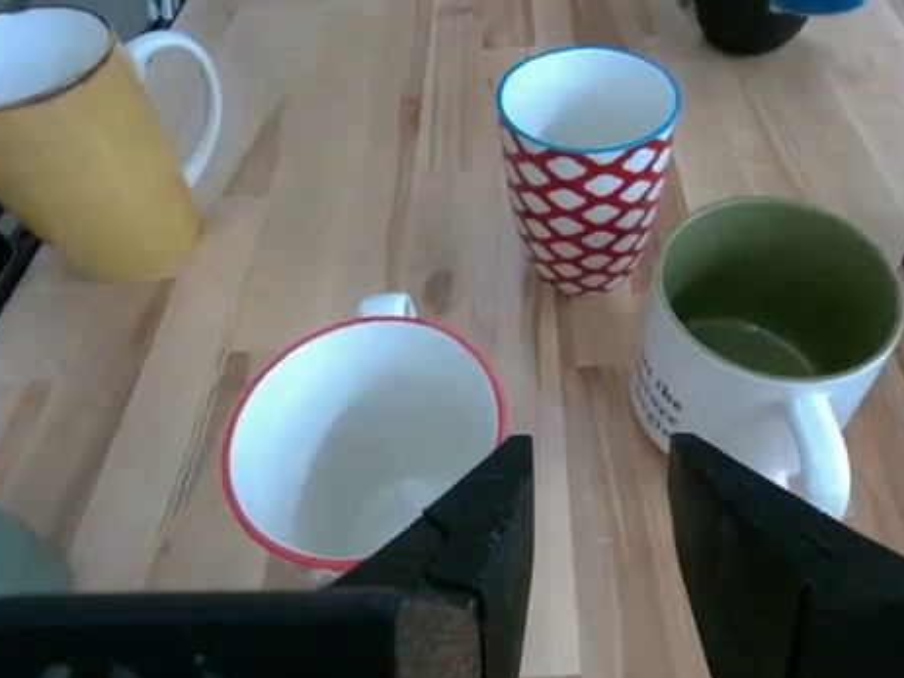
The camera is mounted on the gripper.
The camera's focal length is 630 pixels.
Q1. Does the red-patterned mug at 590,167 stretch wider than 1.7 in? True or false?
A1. true

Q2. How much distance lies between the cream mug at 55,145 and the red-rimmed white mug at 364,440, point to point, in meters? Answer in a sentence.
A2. In the real scene, the cream mug at 55,145 and the red-rimmed white mug at 364,440 are separated by 0.206 m, point to point.

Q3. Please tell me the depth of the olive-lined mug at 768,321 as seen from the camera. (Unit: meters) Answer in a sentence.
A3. From the viewpoint of this photo, the olive-lined mug at 768,321 is 0.321 m away.

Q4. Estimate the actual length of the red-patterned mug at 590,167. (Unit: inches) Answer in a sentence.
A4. Taking its longest dimension, the red-patterned mug at 590,167 measures about 4.8 in.

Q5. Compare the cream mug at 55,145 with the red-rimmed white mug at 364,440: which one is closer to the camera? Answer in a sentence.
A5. In the depth comparison of the cream mug at 55,145 and the red-rimmed white mug at 364,440, the closer one is the red-rimmed white mug.

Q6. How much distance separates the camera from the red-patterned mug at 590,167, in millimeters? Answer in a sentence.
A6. The red-patterned mug at 590,167 lies at roughly 270 mm from the camera.

